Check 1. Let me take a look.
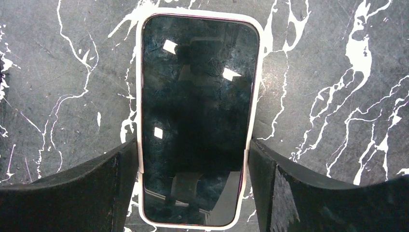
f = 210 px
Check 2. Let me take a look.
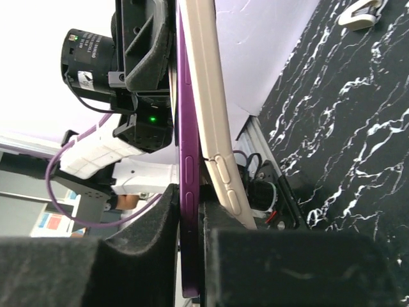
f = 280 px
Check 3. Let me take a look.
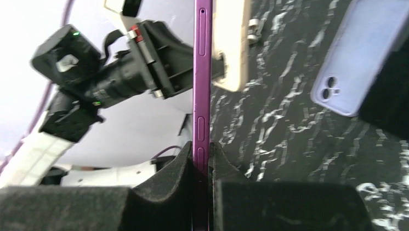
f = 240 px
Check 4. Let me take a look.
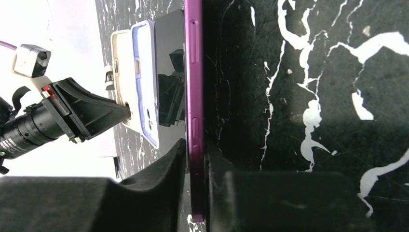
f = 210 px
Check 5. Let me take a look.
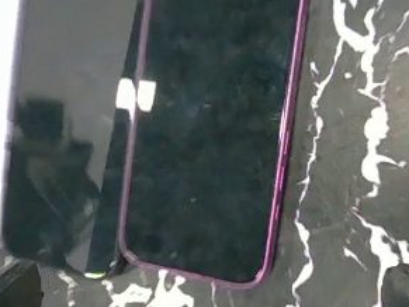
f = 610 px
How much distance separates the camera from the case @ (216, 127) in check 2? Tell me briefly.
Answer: About 4.0 inches.
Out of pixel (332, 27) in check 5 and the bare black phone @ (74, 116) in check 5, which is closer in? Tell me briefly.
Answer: pixel (332, 27) in check 5
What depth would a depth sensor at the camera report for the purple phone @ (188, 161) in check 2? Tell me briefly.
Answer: About 4.4 inches.
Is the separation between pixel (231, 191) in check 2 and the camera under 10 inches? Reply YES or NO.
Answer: YES
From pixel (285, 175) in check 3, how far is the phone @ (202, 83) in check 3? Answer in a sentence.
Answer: I'd say 12.7 inches.
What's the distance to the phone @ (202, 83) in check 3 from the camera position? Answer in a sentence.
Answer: That's 4.4 inches.
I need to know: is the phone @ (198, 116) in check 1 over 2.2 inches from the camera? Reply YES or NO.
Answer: YES
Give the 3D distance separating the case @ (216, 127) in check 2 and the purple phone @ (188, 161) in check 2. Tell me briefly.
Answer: Roughly 0.7 inches.
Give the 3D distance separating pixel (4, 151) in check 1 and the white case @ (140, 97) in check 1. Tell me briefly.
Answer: Roughly 4.6 inches.
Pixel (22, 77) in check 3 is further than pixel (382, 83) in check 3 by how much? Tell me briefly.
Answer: 14.8 inches farther.
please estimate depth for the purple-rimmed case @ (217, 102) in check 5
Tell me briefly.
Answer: Somewhere near 10.2 inches.
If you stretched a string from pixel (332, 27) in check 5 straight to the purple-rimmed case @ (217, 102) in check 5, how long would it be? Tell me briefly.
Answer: roughly 2.2 inches
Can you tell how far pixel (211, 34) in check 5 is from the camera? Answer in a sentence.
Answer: I'd estimate 10.3 inches.
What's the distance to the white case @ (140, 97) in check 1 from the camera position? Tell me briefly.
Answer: Around 5.1 inches.
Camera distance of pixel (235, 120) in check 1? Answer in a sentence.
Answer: Pixel (235, 120) in check 1 sits about 5.3 inches away.
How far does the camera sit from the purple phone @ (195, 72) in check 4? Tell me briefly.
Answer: Maybe 4.1 inches.
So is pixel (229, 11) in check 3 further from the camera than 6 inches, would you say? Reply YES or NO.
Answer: YES
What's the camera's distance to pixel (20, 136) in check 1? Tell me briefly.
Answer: Roughly 5.9 inches from the viewpoint.
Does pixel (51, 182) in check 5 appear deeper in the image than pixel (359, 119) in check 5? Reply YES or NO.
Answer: YES
